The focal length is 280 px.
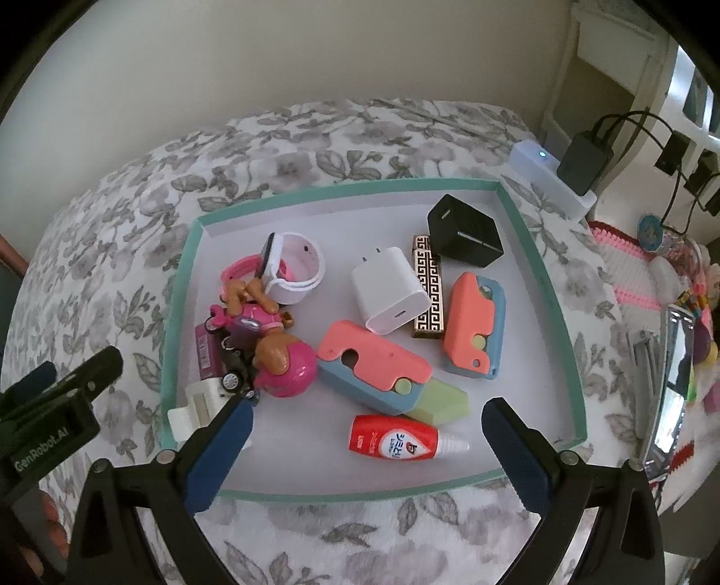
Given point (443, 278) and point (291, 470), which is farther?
point (443, 278)

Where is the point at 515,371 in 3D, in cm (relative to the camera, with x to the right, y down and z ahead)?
(10.9, 4.0, 17.8)

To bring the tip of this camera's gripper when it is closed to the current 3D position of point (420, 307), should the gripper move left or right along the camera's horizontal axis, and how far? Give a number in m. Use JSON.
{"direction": "right", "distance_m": 0.034}

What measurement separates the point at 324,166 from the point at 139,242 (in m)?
0.255

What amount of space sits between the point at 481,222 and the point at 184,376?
26.1cm

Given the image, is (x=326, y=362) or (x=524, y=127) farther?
(x=524, y=127)

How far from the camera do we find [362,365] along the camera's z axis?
0.167 metres

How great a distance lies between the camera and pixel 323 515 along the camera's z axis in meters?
0.151

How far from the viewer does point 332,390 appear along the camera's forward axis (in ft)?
0.597

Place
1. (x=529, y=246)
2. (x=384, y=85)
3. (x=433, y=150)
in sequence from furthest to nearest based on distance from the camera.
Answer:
(x=384, y=85) → (x=433, y=150) → (x=529, y=246)

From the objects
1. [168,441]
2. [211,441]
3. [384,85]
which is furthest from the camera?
[384,85]

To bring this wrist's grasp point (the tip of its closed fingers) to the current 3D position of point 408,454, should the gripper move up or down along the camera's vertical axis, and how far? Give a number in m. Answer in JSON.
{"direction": "down", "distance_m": 0.044}

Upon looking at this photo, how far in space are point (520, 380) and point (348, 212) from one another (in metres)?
0.201

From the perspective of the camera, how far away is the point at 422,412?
158 mm

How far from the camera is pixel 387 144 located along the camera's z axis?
28.4 cm

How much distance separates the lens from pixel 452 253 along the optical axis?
0.192 m

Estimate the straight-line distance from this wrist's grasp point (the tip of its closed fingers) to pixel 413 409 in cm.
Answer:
4.5

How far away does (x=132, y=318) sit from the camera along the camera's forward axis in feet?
0.712

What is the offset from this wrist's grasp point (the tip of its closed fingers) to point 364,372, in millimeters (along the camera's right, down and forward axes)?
(-1, -3, 35)

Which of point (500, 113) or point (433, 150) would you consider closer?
point (433, 150)

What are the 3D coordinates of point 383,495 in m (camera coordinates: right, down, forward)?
(0.010, 0.104, 0.138)

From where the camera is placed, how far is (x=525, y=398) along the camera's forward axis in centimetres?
17.1

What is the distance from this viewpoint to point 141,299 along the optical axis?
8.84 inches

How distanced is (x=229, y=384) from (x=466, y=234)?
183 mm

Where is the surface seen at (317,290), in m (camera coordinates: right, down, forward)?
(-0.037, -0.021, 0.211)

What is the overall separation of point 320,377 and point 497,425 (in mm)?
124

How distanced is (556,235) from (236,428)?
0.307 meters
